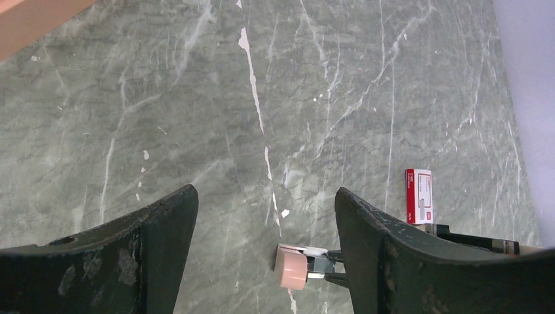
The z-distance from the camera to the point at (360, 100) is 0.333 m.
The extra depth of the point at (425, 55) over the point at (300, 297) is 0.162 m.
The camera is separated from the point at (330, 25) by 0.322 m.
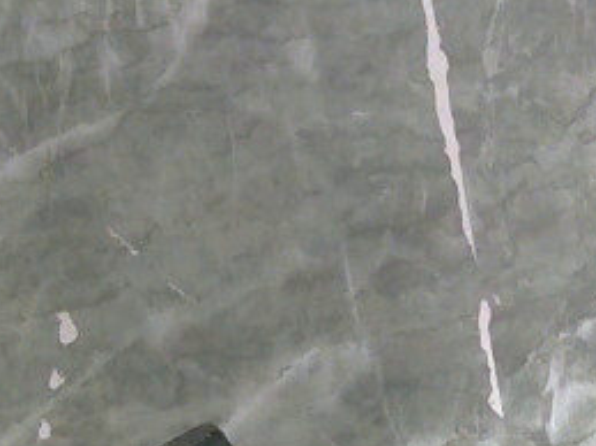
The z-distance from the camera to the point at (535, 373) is 0.257 m.
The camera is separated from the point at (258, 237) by 0.240 m.
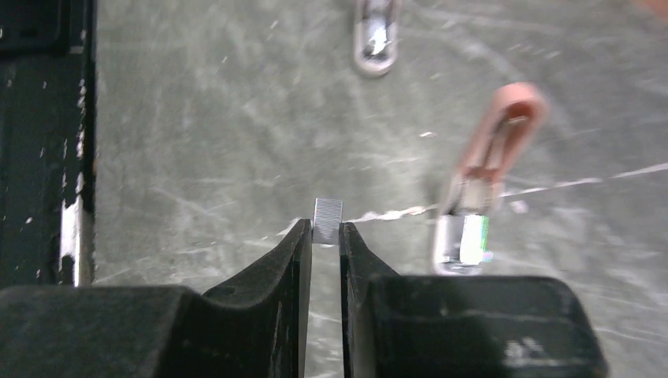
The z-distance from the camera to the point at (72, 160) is 0.201 m.
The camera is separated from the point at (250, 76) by 0.229 m.
